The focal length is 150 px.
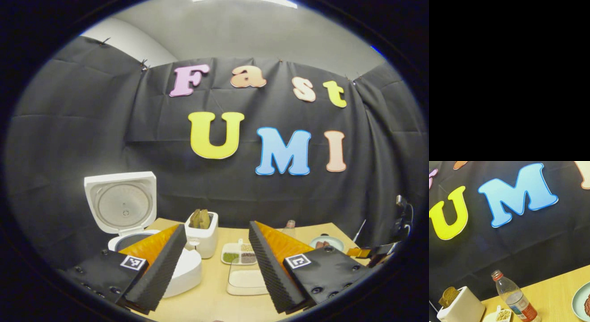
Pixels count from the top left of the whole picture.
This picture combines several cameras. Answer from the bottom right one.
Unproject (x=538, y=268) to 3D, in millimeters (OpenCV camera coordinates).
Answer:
(146, 151, 692)

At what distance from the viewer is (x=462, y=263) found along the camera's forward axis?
2.732 ft

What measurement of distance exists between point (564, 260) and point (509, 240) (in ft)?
0.978

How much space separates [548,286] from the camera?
553mm

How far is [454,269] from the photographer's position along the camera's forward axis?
85.8cm

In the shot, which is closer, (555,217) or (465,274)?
(555,217)

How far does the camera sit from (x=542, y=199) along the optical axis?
0.648 m

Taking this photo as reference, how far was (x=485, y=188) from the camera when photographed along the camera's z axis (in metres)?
0.735

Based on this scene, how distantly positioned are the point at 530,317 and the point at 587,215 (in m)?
0.548

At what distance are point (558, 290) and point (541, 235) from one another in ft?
0.994

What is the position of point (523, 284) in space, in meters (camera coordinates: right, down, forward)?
(0.070, 0.258, 0.732)

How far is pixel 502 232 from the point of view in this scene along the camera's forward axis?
2.390ft

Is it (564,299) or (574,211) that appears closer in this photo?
(564,299)

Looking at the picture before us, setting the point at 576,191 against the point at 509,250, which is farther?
the point at 509,250

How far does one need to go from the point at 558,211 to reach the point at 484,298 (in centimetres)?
69.9

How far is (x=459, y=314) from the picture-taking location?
19.34 inches

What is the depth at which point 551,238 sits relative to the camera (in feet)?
2.142

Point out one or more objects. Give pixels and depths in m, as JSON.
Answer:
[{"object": "plastic bottle", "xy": [516, 300], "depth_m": 0.356}]
